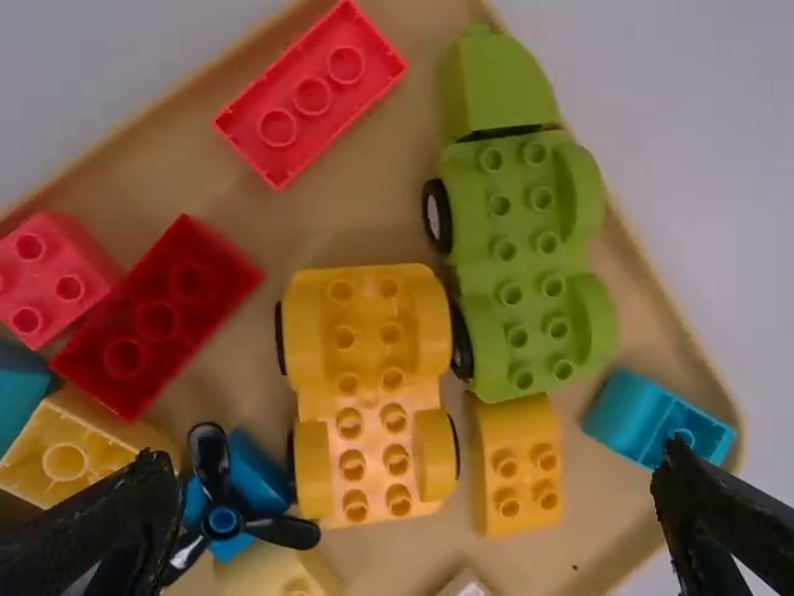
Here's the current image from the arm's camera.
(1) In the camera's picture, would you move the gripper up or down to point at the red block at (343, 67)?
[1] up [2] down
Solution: 1
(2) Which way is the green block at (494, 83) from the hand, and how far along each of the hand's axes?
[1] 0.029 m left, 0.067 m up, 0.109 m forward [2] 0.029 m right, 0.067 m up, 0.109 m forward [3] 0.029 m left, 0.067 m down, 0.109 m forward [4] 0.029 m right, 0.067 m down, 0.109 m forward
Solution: 2
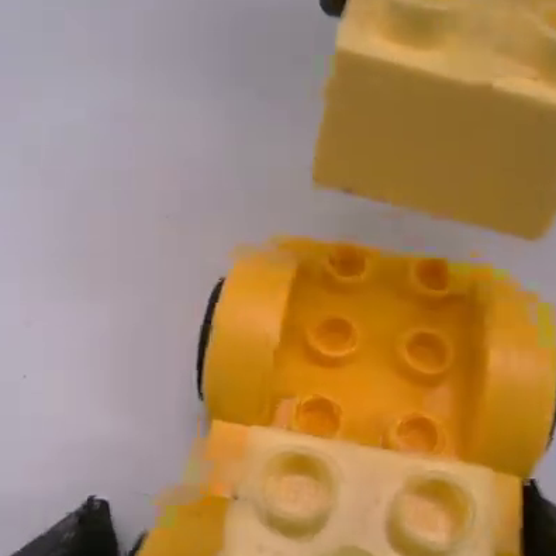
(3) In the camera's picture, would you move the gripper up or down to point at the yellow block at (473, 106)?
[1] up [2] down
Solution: 1
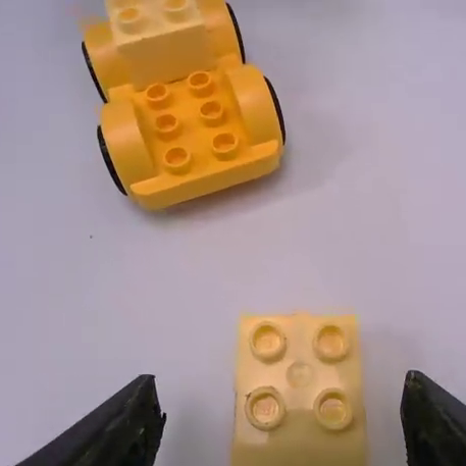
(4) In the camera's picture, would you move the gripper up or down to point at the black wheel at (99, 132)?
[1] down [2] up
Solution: 2
